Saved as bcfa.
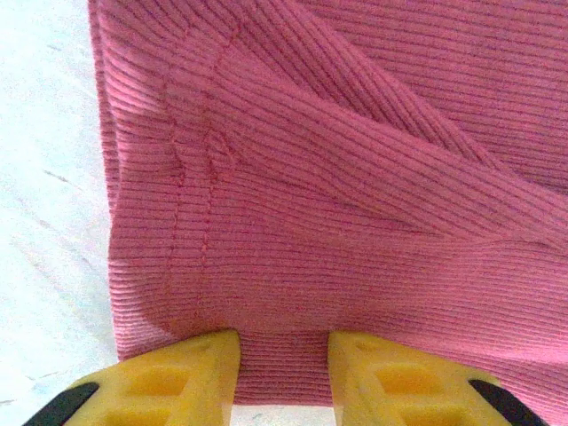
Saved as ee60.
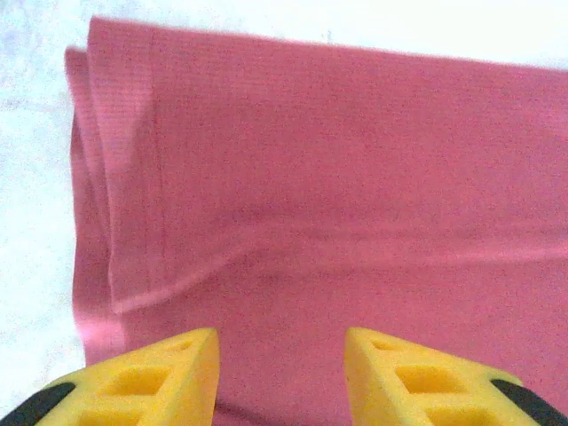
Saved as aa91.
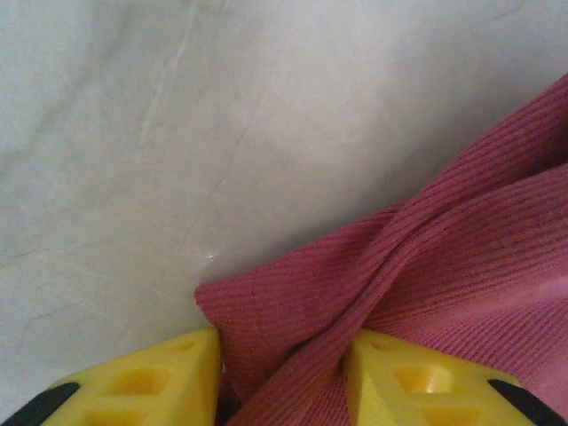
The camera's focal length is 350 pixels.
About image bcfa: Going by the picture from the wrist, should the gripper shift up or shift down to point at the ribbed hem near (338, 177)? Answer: Up
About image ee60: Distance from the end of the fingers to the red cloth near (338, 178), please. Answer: 2.4 in
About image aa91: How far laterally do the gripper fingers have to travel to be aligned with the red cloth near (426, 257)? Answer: 1.3 in right
